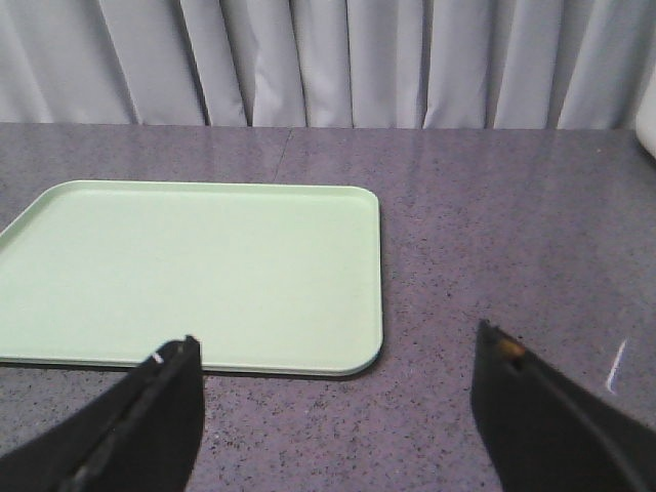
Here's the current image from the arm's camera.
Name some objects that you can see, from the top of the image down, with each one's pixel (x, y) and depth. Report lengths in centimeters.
1. gray curtain: [403, 64]; 71.3 cm
2. light green tray: [275, 279]; 45.4 cm

